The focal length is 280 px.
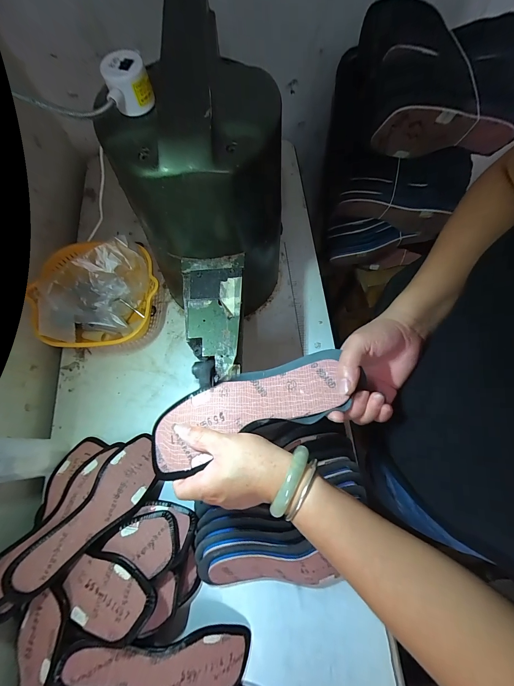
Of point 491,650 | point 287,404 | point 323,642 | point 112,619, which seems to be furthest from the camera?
point 323,642

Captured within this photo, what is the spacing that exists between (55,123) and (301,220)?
574 mm

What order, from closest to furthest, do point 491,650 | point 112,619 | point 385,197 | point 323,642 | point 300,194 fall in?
point 491,650 → point 112,619 → point 323,642 → point 385,197 → point 300,194

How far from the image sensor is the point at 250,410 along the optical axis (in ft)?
1.015

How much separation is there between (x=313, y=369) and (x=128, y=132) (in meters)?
0.302

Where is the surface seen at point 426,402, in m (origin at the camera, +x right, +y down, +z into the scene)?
(0.244, 0.086, 0.410)

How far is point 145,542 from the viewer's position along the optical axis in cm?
38.7

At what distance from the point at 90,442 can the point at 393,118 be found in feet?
2.290

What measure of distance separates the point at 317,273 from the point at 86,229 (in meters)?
0.524

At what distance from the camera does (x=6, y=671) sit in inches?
15.41

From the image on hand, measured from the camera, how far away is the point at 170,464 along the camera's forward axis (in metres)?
0.309

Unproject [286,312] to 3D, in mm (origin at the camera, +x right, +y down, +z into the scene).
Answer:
(58, -61, 565)

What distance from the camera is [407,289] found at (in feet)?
1.050

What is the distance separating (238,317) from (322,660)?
48.2 cm

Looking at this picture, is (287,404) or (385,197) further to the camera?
(385,197)

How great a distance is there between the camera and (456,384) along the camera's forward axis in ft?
1.290

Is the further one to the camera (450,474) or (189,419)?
(450,474)

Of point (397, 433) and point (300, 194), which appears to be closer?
point (397, 433)

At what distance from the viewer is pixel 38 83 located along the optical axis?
558mm

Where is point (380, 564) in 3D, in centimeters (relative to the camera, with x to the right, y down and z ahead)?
(9.5, 17.2, 22.0)

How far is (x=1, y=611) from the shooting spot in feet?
1.183

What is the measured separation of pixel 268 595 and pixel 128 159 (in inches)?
23.03

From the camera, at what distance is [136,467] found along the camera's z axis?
1.450 ft
